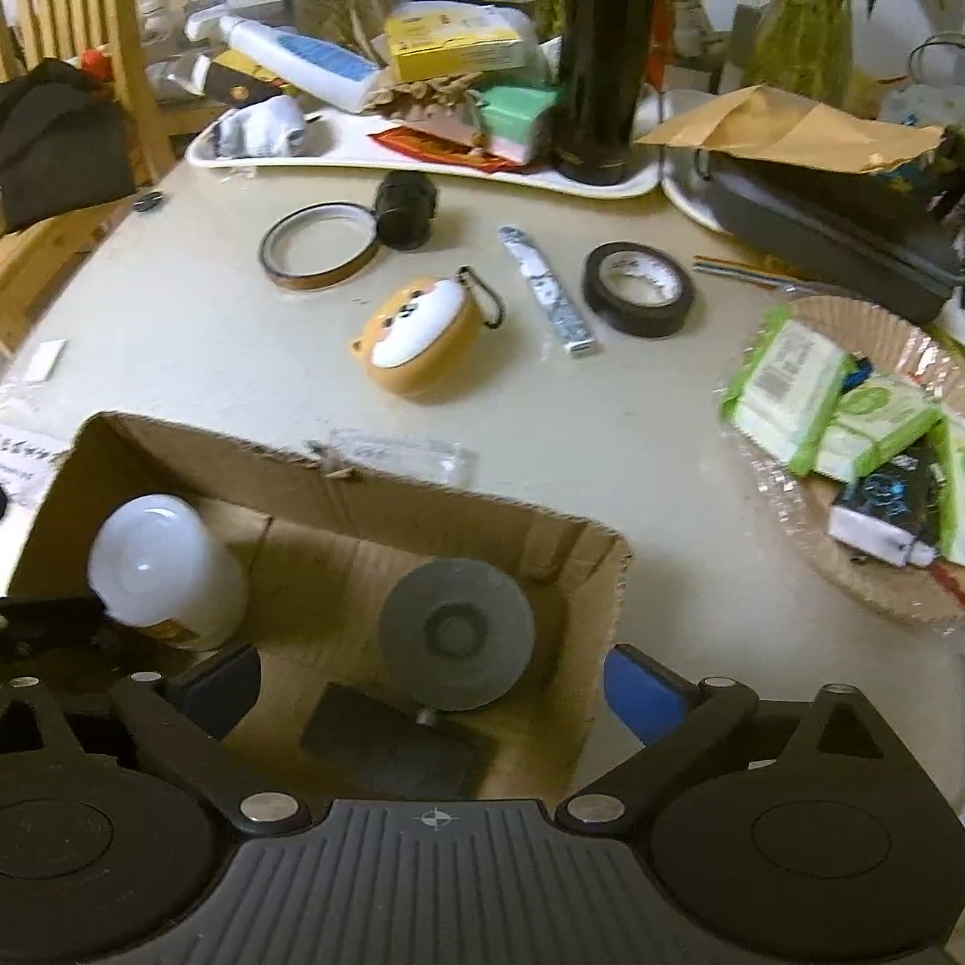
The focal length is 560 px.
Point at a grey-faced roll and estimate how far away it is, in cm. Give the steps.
Position in the image: (455, 634)
Edges: (376, 635), (536, 635)
Span in pixels = 536 − 376 = 160 px
Real span ≈ 5.8 cm
Depth = focal length × real span ÷ span in pixels = 560 × 5.8 ÷ 160 = 20.3 cm
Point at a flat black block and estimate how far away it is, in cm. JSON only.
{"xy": [392, 743], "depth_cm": 21.3}
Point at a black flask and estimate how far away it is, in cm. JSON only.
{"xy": [596, 90], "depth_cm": 29.4}
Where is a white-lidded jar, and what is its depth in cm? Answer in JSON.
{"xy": [167, 564], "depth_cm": 19.5}
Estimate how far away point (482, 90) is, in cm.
33.1
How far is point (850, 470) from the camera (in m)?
0.220
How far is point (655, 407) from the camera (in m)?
0.284
